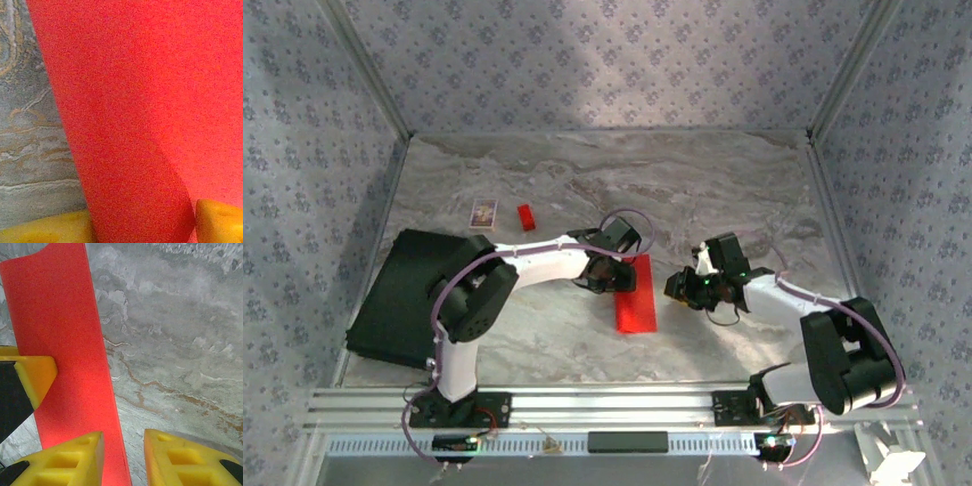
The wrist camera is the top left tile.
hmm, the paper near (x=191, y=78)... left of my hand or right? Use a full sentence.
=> With the gripper as reference, the paper near (x=191, y=78) sits to the right.
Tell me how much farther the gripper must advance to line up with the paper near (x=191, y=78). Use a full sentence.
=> The remaining forward travel before the fingers are even with the paper near (x=191, y=78) is 1.1 cm.
